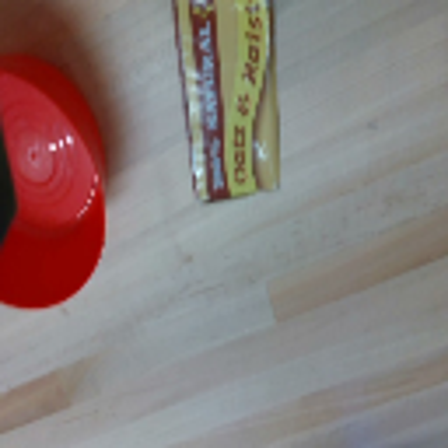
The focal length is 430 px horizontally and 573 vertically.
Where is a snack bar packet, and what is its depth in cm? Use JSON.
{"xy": [232, 99], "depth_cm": 16.8}
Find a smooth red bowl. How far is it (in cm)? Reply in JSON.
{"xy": [43, 187], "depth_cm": 31.0}
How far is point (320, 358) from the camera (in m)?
0.384
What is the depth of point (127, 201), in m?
0.317
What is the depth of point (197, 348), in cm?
37.9
